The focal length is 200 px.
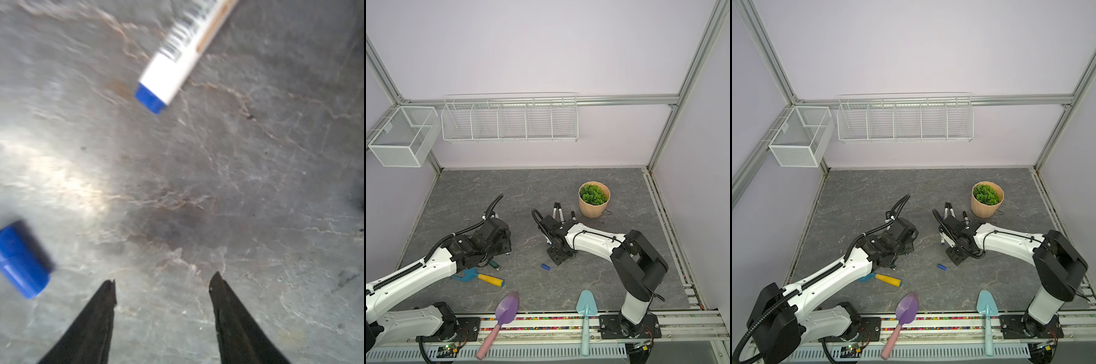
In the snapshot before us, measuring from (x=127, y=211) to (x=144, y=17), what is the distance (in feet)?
0.264

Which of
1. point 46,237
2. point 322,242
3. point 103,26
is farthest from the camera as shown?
point 322,242

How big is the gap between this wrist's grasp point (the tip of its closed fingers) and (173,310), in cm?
4.2

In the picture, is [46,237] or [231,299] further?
[46,237]

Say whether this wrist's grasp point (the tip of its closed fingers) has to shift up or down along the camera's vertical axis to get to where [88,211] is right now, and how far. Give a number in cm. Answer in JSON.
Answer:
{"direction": "up", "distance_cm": 3.3}

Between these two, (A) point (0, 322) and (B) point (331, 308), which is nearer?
(A) point (0, 322)

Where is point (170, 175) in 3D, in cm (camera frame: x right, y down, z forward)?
(-0.6, -0.3, 10.0)

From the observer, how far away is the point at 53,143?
87mm

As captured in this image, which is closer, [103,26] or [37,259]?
[103,26]

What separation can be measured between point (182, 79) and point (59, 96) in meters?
0.053

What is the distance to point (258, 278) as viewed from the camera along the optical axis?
12.7cm

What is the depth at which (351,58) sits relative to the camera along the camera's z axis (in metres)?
0.095

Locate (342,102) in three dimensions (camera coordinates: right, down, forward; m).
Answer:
(0.073, -0.035, 0.101)

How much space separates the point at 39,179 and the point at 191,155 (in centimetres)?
7.3

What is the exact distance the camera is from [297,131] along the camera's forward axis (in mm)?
102

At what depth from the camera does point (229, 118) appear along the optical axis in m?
0.095

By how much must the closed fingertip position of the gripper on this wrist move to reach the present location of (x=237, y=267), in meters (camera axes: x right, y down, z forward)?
(0.041, -0.001, 0.028)

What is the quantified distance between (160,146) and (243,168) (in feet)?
0.140

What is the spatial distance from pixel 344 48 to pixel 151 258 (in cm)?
12.9

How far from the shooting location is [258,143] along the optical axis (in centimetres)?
10.1

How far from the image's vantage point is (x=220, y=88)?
0.091 metres

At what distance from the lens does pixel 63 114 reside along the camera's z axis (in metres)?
0.084

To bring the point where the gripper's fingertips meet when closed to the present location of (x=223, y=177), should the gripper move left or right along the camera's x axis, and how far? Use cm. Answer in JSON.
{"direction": "right", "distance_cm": 3.0}

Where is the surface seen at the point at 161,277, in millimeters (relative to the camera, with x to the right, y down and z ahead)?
(-12, 51, 118)

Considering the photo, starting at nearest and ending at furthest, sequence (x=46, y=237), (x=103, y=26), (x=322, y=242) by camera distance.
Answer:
(x=103, y=26), (x=46, y=237), (x=322, y=242)

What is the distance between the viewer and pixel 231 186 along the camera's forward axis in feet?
0.349
